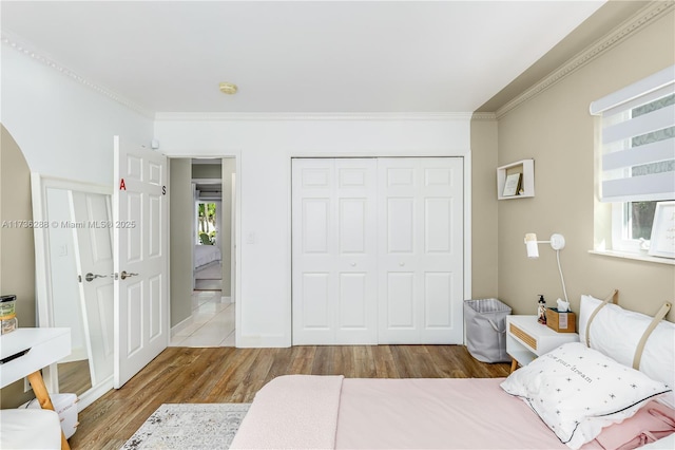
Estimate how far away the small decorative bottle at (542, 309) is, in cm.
246.5
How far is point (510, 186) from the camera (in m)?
3.00
